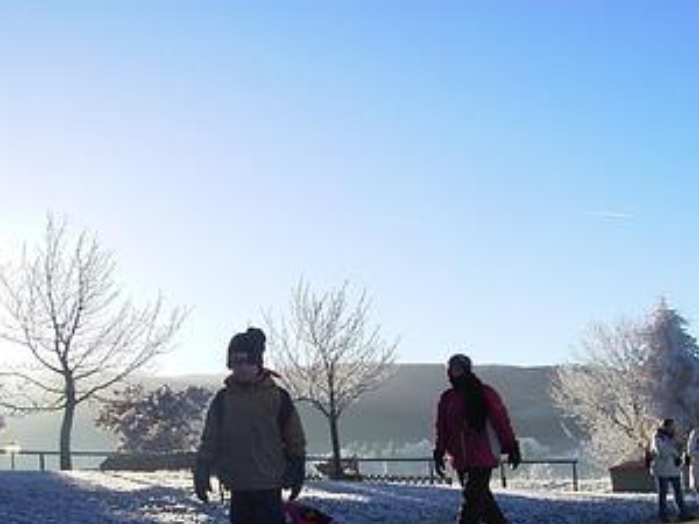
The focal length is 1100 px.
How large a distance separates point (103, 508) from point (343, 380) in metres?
27.4

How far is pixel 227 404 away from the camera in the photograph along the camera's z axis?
813 centimetres

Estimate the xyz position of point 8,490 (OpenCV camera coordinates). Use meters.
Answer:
(-6.47, 4.33, 20.52)

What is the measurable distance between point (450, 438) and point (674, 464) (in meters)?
12.2

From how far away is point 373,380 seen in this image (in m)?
47.0

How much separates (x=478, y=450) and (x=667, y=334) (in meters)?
46.3

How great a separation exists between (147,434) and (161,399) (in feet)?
6.20

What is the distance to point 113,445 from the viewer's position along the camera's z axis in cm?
5684

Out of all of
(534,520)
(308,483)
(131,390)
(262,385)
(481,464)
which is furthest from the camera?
(131,390)

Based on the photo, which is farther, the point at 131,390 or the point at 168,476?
the point at 131,390

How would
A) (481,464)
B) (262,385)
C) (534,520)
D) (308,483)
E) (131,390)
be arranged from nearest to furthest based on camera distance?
(262,385) < (481,464) < (534,520) < (308,483) < (131,390)

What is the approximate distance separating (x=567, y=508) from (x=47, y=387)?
20876 millimetres

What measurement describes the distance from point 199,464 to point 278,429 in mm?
657

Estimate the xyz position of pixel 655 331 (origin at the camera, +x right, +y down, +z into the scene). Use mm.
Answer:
(15058, 3455, 54530)

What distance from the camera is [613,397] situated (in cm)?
5825

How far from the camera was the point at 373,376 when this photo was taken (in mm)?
46834

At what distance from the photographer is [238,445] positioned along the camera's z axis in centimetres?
803

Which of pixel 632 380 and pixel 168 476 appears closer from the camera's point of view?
pixel 168 476

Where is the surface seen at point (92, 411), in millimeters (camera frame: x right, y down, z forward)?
(-13046, 7558, 55065)

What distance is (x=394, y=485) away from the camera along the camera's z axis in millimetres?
28155

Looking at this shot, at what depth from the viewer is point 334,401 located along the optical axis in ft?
148

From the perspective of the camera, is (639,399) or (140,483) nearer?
(140,483)

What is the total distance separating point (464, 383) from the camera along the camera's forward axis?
34.4ft
